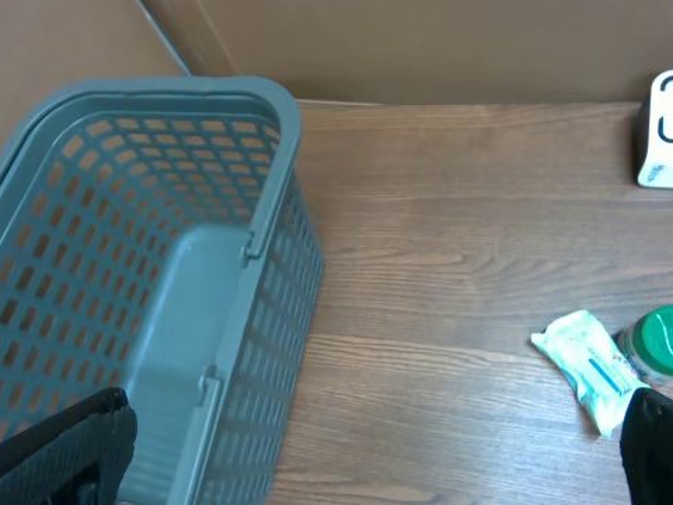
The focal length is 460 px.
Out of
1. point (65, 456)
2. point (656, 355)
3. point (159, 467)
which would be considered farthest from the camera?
point (159, 467)

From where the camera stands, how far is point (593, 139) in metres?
0.618

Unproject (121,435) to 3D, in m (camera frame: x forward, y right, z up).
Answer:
(0.095, -0.044, -0.038)

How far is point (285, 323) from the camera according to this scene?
1.535 ft

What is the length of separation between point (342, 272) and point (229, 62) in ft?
1.415

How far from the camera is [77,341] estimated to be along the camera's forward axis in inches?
21.17

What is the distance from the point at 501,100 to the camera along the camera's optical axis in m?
0.693

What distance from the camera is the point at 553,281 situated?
551mm

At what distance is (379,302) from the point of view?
0.596 meters

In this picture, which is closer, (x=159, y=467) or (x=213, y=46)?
(x=159, y=467)

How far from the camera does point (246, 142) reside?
487 mm

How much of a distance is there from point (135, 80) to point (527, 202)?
1.611 ft

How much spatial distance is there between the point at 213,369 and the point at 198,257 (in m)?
0.392

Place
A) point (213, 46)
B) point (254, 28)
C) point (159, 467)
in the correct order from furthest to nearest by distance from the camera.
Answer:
point (213, 46) > point (254, 28) > point (159, 467)

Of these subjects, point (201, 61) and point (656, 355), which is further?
point (201, 61)

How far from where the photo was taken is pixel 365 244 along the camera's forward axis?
636mm

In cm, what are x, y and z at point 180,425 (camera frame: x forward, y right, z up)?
(58.3, -19.7, -21.9)

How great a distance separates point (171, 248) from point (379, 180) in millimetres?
321

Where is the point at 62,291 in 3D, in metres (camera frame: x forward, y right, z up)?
(0.508, -0.299, -0.042)

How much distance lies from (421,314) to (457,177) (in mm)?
209

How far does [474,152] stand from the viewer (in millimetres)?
656

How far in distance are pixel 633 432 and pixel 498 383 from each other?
0.461 m

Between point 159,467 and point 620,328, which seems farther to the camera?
point 159,467
